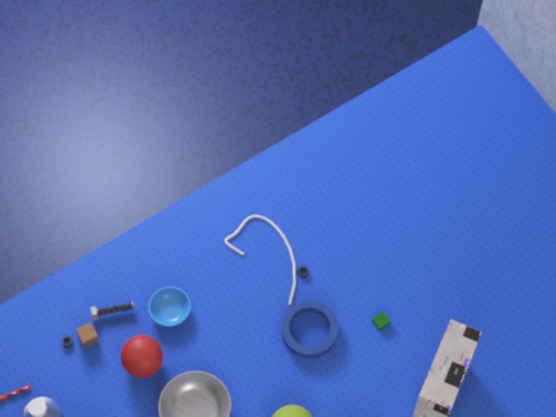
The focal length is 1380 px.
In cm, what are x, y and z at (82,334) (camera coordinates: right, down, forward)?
(-35.8, 23.0, 252.2)

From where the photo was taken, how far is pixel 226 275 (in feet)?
8.533

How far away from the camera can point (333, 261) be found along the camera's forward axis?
8.571 ft

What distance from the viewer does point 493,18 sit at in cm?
276.7

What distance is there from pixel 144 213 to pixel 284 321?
891mm

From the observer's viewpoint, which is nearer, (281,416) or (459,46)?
(281,416)

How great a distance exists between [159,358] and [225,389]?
5.18 inches

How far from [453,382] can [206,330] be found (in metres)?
0.495

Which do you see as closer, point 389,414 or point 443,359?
point 443,359

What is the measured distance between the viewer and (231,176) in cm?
268.7

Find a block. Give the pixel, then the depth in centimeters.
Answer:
(380, 321), 254.8 centimeters

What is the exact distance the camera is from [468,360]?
2333 millimetres

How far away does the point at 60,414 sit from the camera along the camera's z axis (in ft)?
7.825

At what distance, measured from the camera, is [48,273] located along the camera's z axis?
10.748 ft

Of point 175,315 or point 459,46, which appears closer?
point 175,315

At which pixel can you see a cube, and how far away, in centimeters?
[87, 334], 252.1 centimeters

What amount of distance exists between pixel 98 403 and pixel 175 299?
24.1 centimetres

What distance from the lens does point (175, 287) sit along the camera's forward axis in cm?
256.6

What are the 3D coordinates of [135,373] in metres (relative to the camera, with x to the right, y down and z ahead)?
(-0.257, 0.296, 2.473)
